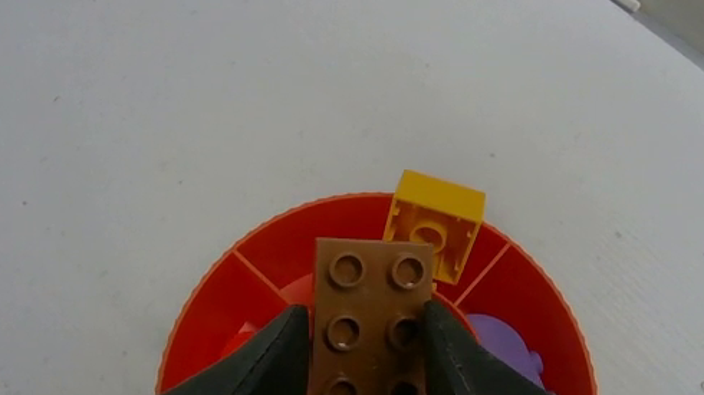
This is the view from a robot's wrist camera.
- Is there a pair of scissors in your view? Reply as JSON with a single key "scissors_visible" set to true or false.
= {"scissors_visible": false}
- Which way is the yellow brick at (436, 221) from the fingertips, left or right, and how far in cm? Roughly is fine.
= right by 2
- Tell me the sideways distance I'd have to cover to line up with the round orange-red dish at (227, 310). Give it in cm. Roughly is fine.
= left by 5
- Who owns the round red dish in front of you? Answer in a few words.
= Can't tell from a photo.
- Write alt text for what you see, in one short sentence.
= A brown toy brick between dark gripper fingers above a round red dish, with a yellow brick at its rim.
